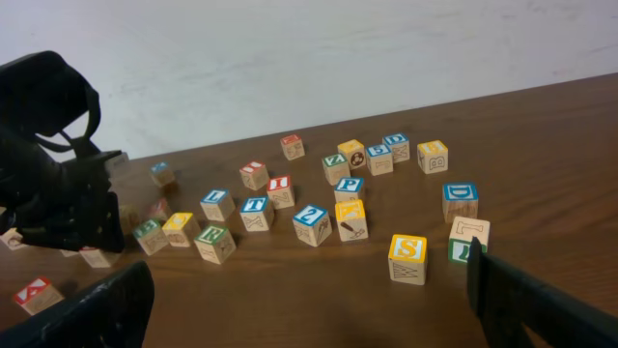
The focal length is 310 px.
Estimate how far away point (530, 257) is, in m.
0.28
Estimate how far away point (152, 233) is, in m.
0.38
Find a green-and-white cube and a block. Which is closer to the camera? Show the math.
Green-and-white cube: pixel (215, 245), depth ≈ 34.1 cm
Block: pixel (408, 246), depth ≈ 27.8 cm
Depths: 27.8 < 34.1
Closer to the camera: block
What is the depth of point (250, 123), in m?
0.63
